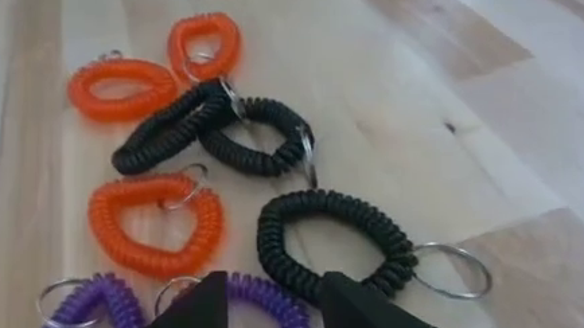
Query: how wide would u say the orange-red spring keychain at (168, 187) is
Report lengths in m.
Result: 0.050 m
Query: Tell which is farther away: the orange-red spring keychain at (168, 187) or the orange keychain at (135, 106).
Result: The orange keychain
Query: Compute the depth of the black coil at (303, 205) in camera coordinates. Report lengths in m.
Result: 0.163 m
